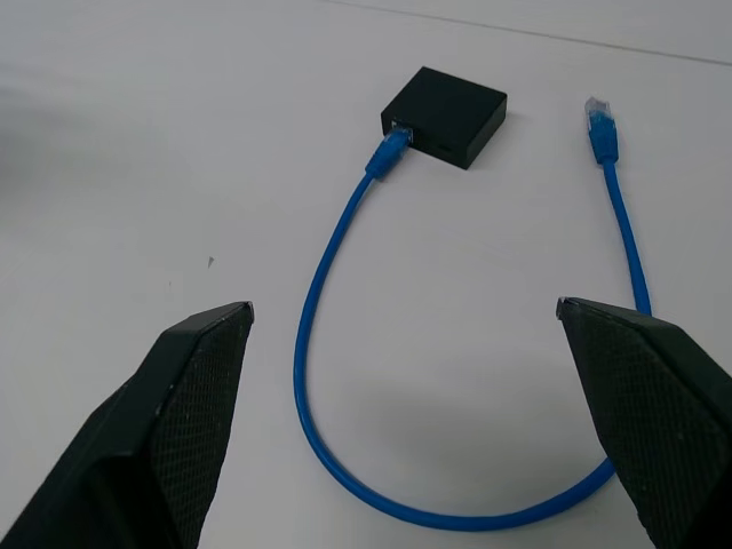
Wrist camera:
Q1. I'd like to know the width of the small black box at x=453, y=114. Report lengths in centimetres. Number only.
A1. 6.1

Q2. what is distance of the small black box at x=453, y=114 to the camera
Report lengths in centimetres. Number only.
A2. 25.7

